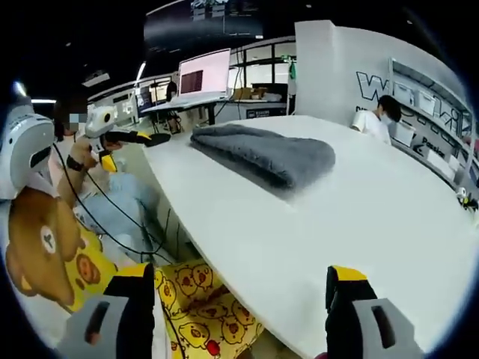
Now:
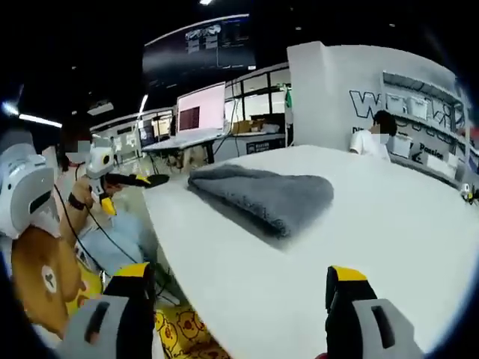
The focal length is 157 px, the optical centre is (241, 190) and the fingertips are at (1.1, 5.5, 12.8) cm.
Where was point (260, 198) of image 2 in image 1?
[265, 153]
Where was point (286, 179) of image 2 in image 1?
[289, 140]
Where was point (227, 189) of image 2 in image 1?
[233, 144]
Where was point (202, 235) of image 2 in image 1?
[207, 185]
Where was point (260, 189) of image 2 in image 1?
[265, 146]
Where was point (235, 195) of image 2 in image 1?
[241, 149]
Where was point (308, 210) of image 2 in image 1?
[311, 169]
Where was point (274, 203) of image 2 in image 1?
[279, 158]
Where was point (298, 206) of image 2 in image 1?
[302, 164]
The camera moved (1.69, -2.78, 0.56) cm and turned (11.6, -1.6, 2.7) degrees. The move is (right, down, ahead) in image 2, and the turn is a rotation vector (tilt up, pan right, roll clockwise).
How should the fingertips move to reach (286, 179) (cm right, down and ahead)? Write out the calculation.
Same point in image 1: (289, 140)
Lens distortion: small
Corrected for the turn = (289, 140) rotated by (-11.6, 1.6, -2.7) degrees = (290, 171)
Disparity in y = 171 − 179 = -8 px, too small to triangulate
Depth by eye ≈ 34.9 cm
Right of the camera ≈ 10.2 cm
Down from the camera ≈ -2.6 cm
Offset = (right, down, depth) − fingertips = (10.2, -2.6, 34.9) − (1.1, 5.5, 12.8) = (9.1, -8.1, 22.1) cm
Between the fingers? no
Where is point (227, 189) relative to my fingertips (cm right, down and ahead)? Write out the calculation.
Same point in image 1: (233, 144)
Lens distortion: too large to triangulate
Depth by eye ≈ 31.9 cm
Right of the camera = (x − centre x) × depth / focal length = (227 − 241) × 31.9 / 157 = -2.8 cm
Down from the camera = (y − centre y) × depth / focal length = (189 − 190) × 31.9 / 157 = -0.2 cm
Offset = (right, down, depth) − fingertips = (-2.8, -0.2, 31.9) − (1.1, 5.5, 12.8) = (-3.9, -5.7, 19.1) cm
Between the fingers? no
